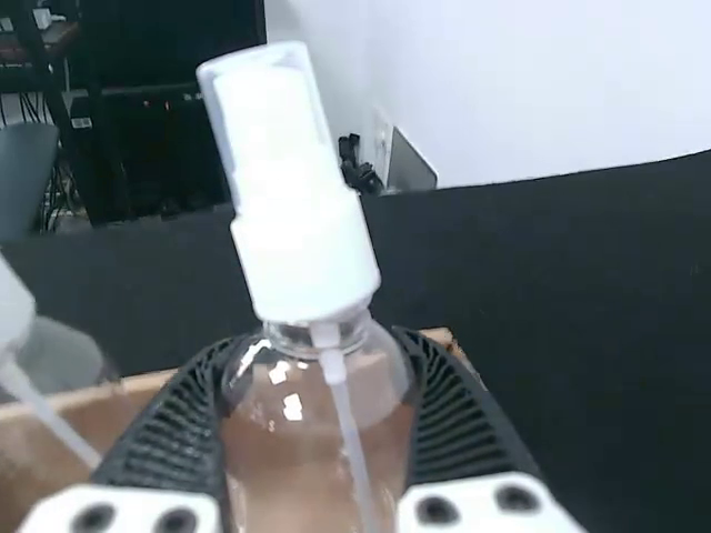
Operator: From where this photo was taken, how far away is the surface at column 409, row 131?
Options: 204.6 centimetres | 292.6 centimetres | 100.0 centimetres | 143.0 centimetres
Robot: 100.0 centimetres
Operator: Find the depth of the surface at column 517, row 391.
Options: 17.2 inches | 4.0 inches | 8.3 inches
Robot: 8.3 inches
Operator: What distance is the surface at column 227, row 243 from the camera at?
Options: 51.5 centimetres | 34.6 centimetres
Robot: 34.6 centimetres
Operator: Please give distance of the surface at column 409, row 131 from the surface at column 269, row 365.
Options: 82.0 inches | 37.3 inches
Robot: 37.3 inches
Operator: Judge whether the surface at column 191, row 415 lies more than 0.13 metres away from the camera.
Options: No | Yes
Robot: No
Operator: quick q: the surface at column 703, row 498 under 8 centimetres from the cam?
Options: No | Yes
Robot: No
